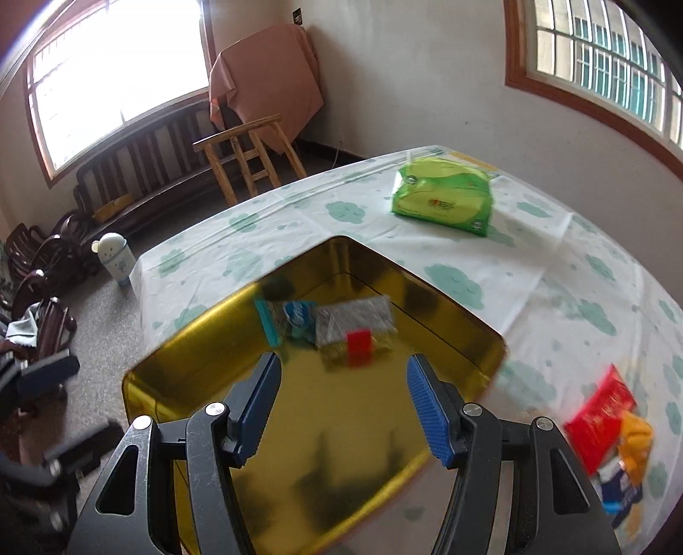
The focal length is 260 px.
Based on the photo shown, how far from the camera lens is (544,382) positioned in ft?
0.547

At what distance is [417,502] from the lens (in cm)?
12.6

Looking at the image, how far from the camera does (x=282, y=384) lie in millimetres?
195

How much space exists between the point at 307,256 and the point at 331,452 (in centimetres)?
15.9

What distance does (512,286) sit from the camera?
24.2cm

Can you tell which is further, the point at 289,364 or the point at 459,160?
the point at 459,160

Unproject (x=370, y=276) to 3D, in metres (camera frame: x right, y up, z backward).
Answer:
(0.025, 0.012, -0.240)

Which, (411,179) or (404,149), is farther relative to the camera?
(404,149)

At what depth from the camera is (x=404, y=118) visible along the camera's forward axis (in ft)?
4.265

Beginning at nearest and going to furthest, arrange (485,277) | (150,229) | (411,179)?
(485,277)
(411,179)
(150,229)

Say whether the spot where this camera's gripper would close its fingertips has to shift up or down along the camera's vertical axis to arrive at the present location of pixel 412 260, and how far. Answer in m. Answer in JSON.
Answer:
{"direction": "up", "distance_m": 0.068}

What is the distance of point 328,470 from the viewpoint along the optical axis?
0.148 meters

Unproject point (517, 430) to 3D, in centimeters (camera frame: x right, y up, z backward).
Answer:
(5.7, -4.6, -6.3)

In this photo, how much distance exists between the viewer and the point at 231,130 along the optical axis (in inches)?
33.41

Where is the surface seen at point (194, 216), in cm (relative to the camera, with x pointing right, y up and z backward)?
(-111.6, 55.2, -171.0)

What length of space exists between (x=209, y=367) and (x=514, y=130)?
51.65 inches

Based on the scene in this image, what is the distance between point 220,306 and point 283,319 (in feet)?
0.170

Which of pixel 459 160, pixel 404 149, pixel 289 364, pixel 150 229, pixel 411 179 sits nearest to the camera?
pixel 289 364

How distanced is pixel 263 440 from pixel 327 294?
146 mm

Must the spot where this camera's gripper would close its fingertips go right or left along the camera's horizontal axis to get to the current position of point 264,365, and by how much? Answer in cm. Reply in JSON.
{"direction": "left", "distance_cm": 3.4}

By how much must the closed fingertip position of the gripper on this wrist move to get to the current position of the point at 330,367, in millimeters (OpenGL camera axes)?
(-11, -25, -74)

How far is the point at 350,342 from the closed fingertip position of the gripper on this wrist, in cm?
6.1

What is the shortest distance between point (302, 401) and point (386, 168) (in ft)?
1.434

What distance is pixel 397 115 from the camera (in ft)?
4.342

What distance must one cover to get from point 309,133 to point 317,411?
8.566 ft

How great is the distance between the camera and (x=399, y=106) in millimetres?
1266

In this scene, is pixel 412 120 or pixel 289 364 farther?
pixel 412 120
